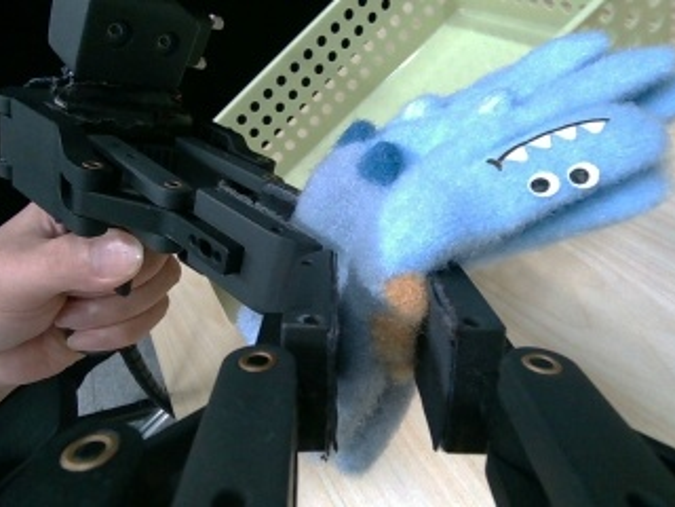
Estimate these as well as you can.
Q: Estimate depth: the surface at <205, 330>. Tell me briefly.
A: It's 377 millimeters away.
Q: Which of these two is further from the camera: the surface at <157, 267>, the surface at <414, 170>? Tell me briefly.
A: The surface at <157, 267> is the farther one.
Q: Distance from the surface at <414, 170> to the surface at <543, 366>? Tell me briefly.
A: Roughly 48 millimeters in a straight line.
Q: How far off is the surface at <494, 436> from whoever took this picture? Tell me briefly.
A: About 72 millimeters from the camera.
